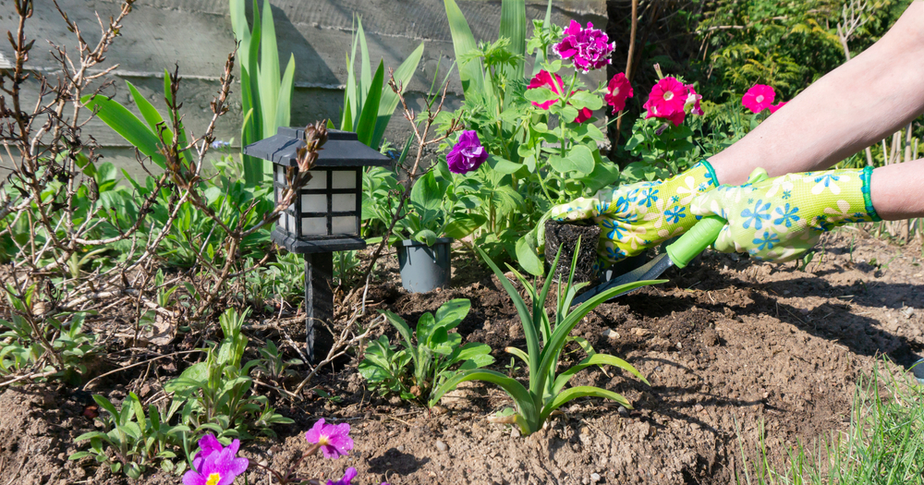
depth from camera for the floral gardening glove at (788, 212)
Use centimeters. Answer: 66.9 cm
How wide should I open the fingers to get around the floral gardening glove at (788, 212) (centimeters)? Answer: 8.6 cm
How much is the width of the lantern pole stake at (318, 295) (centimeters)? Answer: 2.8 cm
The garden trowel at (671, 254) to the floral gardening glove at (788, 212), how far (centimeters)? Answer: 12.5 cm
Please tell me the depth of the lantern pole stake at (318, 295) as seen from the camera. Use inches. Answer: 25.6 in
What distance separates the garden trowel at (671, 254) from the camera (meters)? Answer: 0.724 m
